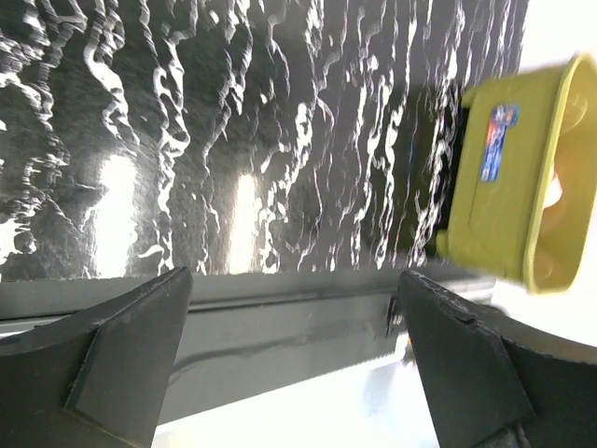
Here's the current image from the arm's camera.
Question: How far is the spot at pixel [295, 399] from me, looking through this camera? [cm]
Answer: 50.5

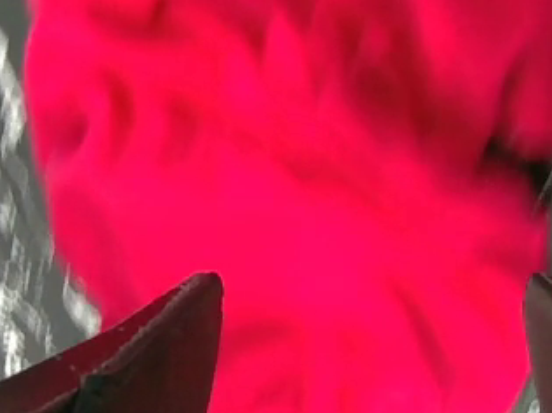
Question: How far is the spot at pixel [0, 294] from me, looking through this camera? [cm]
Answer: 44.2

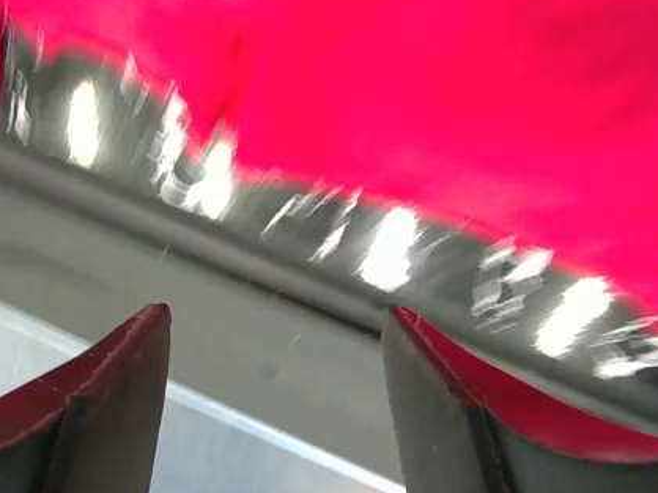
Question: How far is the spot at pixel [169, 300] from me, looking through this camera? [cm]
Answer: 34.1

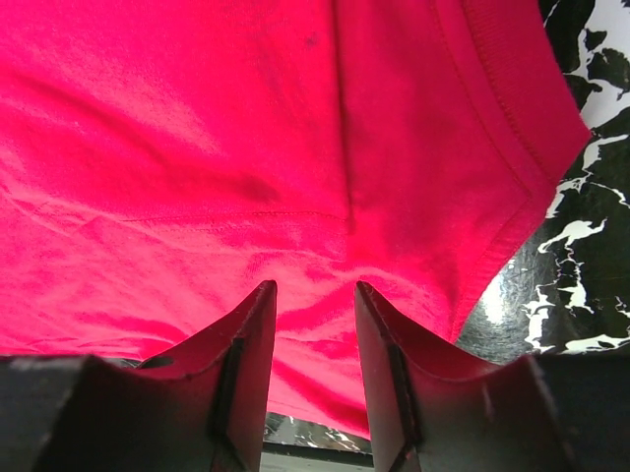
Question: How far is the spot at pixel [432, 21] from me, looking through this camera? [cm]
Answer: 9.8

